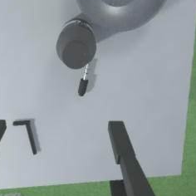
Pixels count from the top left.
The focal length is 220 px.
1. Tell me the distance from the viewpoint to the bottle located at [76, 45]. Give it in inches.
9.2 inches
2. Tell me the distance from the viewpoint to the plug located at [84, 81]. Give it in inches.
14.0 inches
3. Tell me the distance from the viewpoint to the hex key located at [29, 133]. Give it in inches.
15.9 inches
4. Tell me the distance from the viewpoint to point [26, 105]. Give it in inches.
15.1 inches
5. Tell me the distance from the viewpoint to point [115, 12]. Give it in inches.
12.4 inches
6. Tell me the distance from the viewpoint to point [102, 122]. Give it in inches.
16.2 inches
7. Camera-to-point [88, 178] range, in inches?
18.8 inches
8. For this image, determine the depth of point [16, 124]. Give it in inches.
15.5 inches
